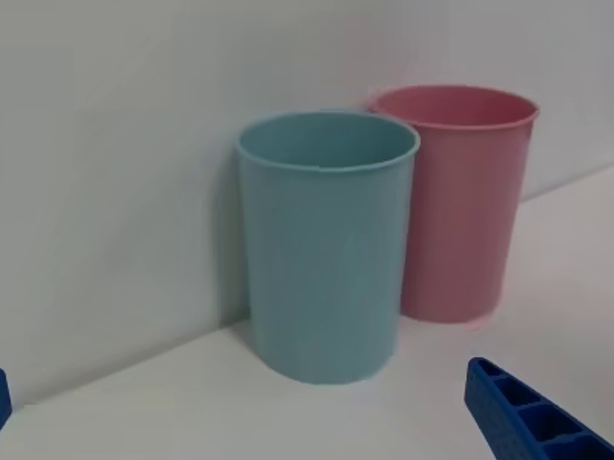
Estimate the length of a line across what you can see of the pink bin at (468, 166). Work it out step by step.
Actual size ~ 26.9 cm
Edges: (454, 86), (454, 321)
Size in the image = 321 - 86 = 235 px
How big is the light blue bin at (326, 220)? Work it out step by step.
Actual size ~ 26.9 cm
Edges: (327, 112), (327, 382)
Size in the image = 382 - 112 = 270 px
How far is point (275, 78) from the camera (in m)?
0.601
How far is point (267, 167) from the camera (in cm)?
50.0
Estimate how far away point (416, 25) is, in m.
0.675
